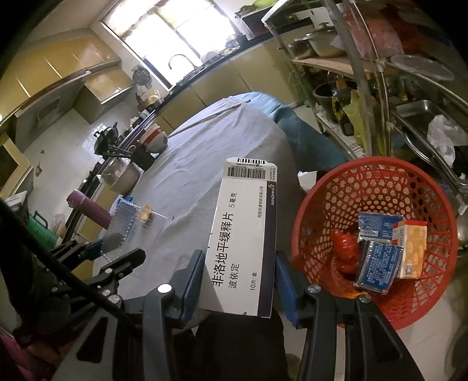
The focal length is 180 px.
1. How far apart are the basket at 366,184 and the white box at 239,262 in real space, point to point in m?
0.260
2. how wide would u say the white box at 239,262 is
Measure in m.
0.045
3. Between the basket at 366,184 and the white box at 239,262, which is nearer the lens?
white box
